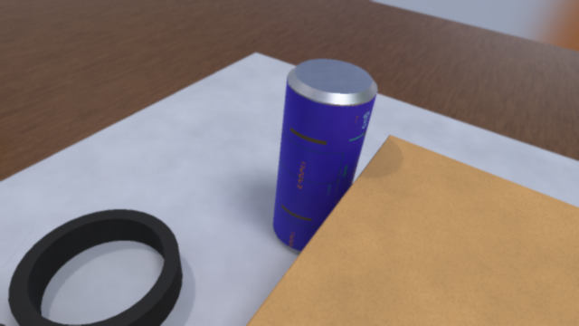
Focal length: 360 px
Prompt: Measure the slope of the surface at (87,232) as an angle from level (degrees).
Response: 90°

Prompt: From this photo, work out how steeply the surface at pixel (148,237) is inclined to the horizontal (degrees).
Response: 90°

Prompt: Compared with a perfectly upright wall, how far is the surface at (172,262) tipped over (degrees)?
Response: 90°

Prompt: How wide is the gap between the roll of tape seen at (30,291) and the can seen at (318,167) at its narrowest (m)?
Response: 0.072 m

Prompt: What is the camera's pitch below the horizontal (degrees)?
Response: 39°

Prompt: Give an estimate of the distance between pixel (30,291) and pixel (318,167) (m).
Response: 0.183 m

